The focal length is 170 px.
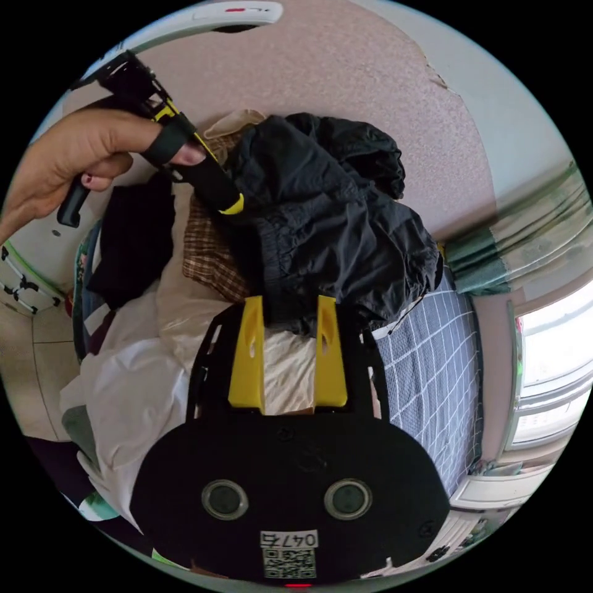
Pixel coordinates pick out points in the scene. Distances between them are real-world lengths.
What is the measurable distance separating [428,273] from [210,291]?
344 mm

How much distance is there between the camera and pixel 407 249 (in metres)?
0.26

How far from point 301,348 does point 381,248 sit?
18.6cm

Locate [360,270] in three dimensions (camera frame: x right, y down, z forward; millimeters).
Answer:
(84, -38, 218)

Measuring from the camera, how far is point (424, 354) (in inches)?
25.13

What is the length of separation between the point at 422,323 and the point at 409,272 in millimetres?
624

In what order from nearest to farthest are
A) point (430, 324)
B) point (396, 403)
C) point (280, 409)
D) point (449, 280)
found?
point (280, 409) < point (396, 403) < point (430, 324) < point (449, 280)

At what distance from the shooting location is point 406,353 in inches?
22.97

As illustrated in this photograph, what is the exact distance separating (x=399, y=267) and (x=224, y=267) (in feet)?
0.78

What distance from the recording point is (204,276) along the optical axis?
181 mm

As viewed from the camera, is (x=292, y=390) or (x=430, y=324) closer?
(x=292, y=390)

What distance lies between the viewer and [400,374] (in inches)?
21.38

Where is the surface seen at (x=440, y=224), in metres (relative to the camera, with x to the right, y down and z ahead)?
(0.915, -0.478, 0.815)

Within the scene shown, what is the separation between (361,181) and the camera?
25.4cm

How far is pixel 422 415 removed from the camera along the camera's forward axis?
0.55 meters

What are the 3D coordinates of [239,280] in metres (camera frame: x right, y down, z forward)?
(-0.062, -0.021, 0.180)

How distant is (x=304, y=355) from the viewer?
18.6cm

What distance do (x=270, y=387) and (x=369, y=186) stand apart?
345 millimetres

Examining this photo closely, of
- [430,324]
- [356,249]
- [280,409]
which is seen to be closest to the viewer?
[280,409]

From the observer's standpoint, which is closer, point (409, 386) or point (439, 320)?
point (409, 386)

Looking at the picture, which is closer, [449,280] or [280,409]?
[280,409]

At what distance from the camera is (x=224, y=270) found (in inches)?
7.05

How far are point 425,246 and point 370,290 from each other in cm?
18.6
